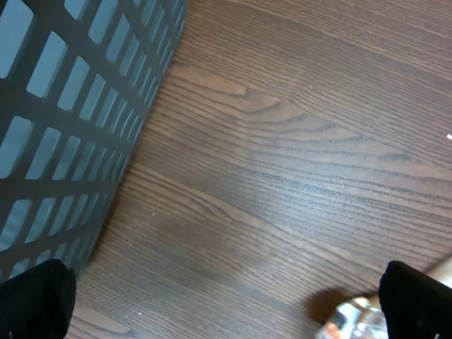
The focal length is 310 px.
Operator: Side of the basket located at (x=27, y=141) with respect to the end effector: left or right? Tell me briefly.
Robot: It's left for the basket located at (x=27, y=141).
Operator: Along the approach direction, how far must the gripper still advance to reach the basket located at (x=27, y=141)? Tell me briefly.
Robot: Around 53 millimetres forward.
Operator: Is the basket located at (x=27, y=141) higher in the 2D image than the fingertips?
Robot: Yes.
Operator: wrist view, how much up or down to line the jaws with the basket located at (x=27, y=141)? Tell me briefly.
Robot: Target offset 25 millimetres up.
